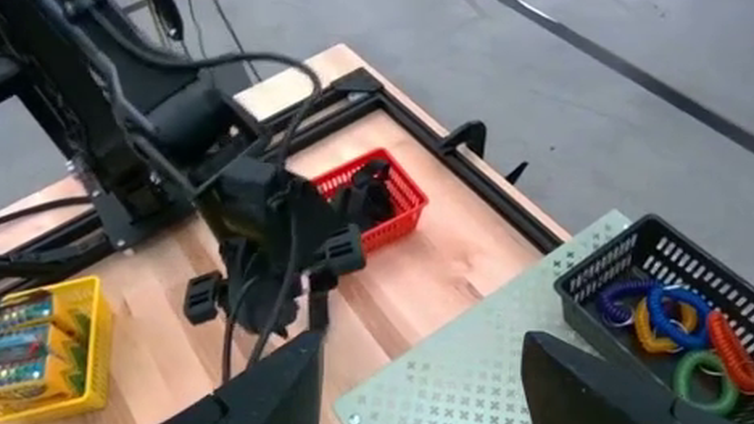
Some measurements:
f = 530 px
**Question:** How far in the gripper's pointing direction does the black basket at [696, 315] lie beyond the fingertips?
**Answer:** 27.1 centimeters.

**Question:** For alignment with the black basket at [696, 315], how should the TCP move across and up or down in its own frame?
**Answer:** 24.1 centimeters right, then 12.6 centimeters down.

